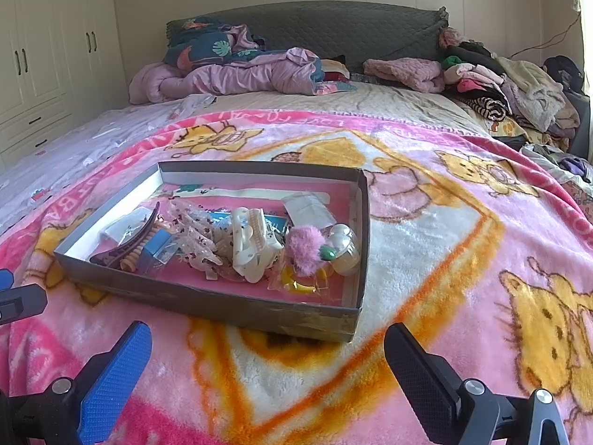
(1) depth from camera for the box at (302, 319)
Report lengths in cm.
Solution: approx. 19.0 cm
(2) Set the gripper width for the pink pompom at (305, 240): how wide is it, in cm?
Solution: approx. 2.6 cm
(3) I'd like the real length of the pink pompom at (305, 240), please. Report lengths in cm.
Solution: approx. 3.8 cm
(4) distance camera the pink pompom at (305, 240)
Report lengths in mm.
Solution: approx. 212 mm
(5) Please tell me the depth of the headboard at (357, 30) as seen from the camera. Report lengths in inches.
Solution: approx. 58.3 in
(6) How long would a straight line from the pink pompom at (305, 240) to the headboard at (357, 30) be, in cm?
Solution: approx. 200.8 cm
